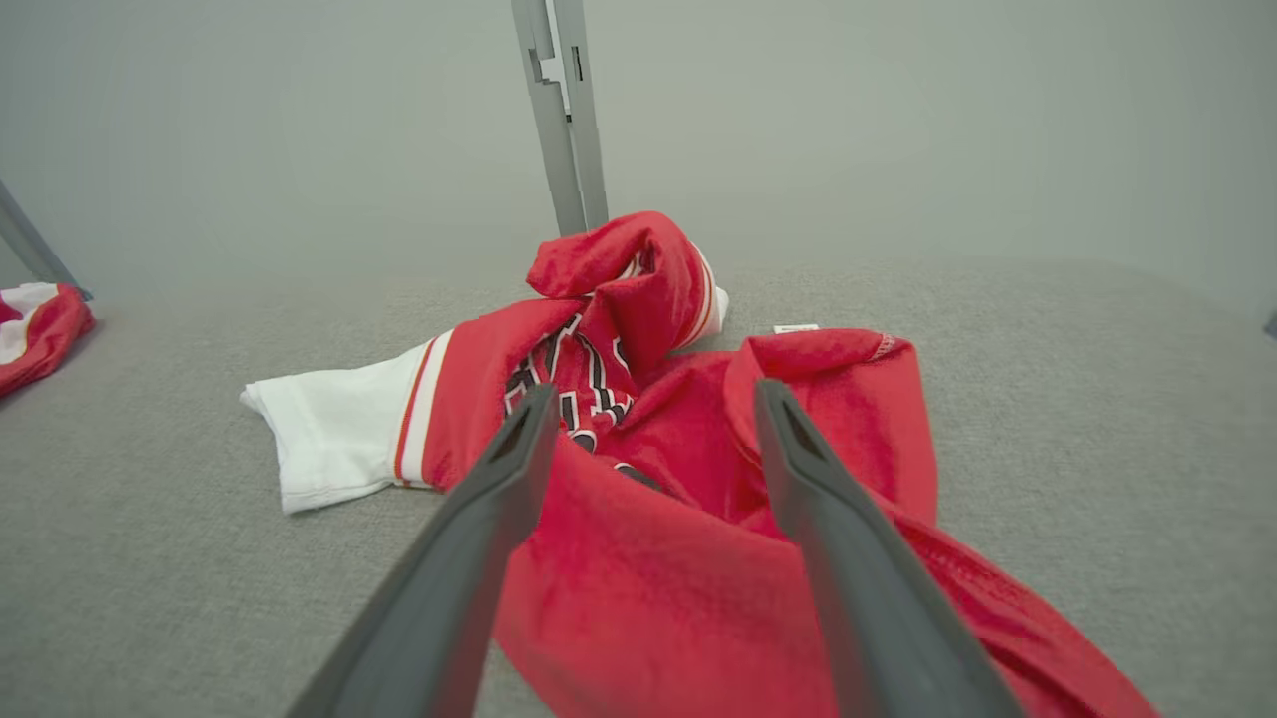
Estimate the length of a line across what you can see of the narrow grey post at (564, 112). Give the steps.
Real size ≈ 7.7 cm
Endpoints: (534, 118), (593, 107)
Size in pixels = √((593 - 534)² + (118 - 107)²) = 60 px
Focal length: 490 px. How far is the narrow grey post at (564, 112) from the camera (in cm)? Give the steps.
Depth = focal length · real size / size in pixels = 490 · 7.7 / 60 = 62.9 cm
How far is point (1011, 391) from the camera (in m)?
0.240
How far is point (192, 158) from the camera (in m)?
0.704
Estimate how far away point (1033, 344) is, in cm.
27.0
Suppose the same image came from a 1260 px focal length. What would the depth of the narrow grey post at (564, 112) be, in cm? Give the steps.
Depth = focal length · real size / size in pixels = 1260 · 7.7 / 60 = 161.7 cm
